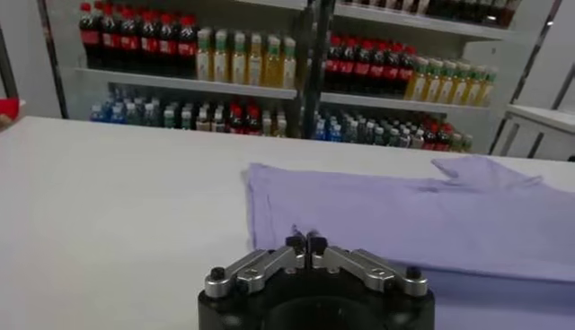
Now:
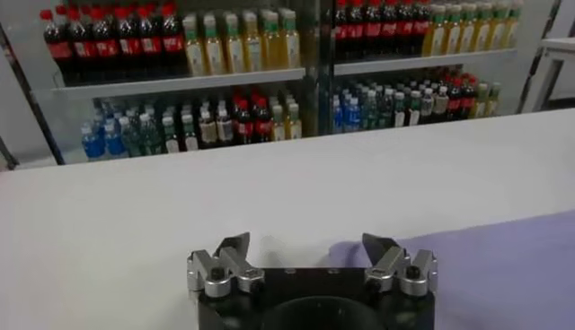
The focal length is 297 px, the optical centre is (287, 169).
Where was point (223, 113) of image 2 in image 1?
[218, 116]
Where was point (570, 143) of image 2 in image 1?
[444, 174]
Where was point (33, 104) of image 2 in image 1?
[57, 77]
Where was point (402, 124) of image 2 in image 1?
hidden
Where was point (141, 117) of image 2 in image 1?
[146, 106]
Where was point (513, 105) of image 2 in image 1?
hidden
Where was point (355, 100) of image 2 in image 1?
[338, 127]
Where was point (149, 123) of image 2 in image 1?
[152, 112]
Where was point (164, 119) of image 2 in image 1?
[166, 112]
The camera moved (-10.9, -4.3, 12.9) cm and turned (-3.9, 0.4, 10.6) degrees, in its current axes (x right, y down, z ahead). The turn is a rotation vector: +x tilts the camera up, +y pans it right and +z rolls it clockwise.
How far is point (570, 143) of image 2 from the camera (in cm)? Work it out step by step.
Match in image 1: (444, 174)
Lens distortion: small
Without the rotation = (444, 174) rotated by (3.9, -0.4, -10.6) degrees = (438, 125)
Parallax in x = 438 - 570 = -132 px
Pixels from centre = 438 - 287 = 151 px
Depth = (focal length * move right - pixels from centre * move ahead) / parallax = (297 * (-10.9) - 151 * 12.9) / (-132) = (-3237.3 - 1947.9) / (-132) = -5185.2 / (-132) = 39.3 cm
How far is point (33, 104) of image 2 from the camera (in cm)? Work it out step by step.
Match in image 1: (57, 77)
Lens distortion: small
Without the rotation = (57, 77) rotated by (3.9, -0.4, -10.6) degrees = (34, 100)
Parallax in y = 100 - 104 = -4 px, too small to triangulate
Estimated depth ~ 93.5 cm
